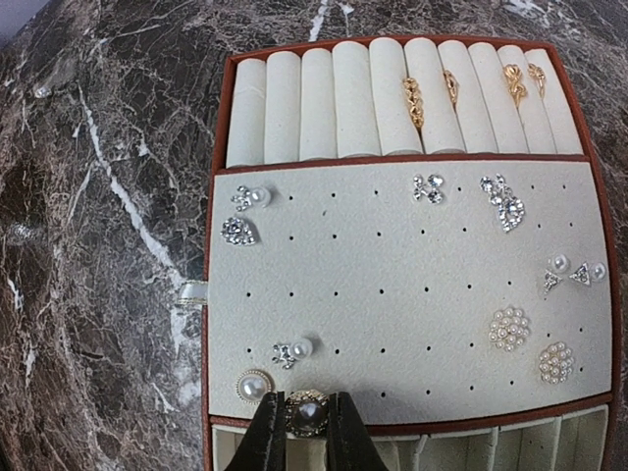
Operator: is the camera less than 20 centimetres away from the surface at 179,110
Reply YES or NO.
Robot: YES.
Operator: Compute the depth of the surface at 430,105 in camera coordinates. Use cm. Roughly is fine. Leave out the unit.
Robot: 11
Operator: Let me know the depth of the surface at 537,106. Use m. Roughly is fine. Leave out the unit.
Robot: 0.11
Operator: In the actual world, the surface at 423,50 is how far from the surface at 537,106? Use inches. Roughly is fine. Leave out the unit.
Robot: 2
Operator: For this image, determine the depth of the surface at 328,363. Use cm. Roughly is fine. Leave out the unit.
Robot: 10
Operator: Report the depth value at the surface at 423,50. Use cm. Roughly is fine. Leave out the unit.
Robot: 12
